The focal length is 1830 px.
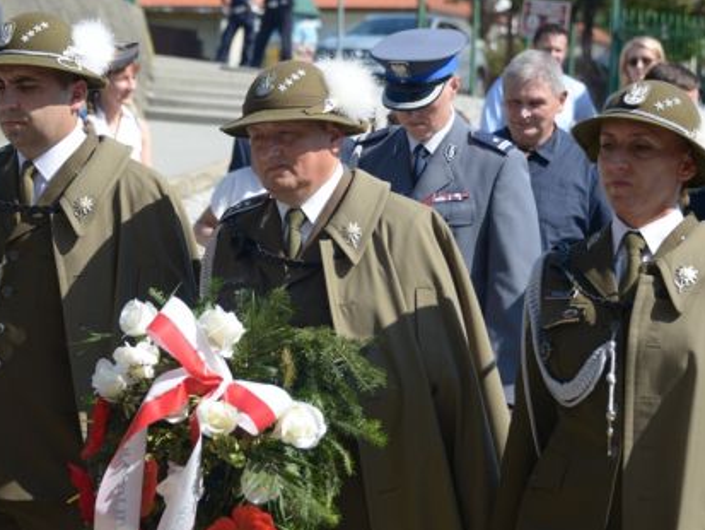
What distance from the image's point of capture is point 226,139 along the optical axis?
19202 mm

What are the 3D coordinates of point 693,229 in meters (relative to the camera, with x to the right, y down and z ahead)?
(0.86, -0.09, 4.63)

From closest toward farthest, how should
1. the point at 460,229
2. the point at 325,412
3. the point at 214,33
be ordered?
1. the point at 325,412
2. the point at 460,229
3. the point at 214,33

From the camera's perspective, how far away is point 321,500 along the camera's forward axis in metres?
4.58

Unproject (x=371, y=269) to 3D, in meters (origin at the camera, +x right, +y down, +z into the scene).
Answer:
(0.05, 0.01, 5.00)

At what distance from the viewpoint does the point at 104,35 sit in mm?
5393

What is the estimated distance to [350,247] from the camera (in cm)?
498

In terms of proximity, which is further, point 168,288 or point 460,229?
point 460,229

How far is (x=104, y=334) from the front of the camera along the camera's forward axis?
497 cm

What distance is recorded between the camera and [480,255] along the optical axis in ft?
21.1

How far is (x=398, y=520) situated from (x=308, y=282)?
690 millimetres

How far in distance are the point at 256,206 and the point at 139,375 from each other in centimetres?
81

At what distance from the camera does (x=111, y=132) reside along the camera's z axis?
342 inches

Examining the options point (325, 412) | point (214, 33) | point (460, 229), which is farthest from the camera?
point (214, 33)

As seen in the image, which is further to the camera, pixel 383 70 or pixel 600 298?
pixel 383 70

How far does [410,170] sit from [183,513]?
7.82 ft

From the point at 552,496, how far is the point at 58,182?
5.63 feet

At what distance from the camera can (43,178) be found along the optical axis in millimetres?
5344

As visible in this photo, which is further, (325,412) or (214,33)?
(214,33)

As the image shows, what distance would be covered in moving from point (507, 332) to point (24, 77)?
194 centimetres

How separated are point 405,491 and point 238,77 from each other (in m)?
19.1

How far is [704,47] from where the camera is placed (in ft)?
79.2

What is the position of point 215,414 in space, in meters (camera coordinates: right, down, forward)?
(-0.33, 0.36, 4.43)
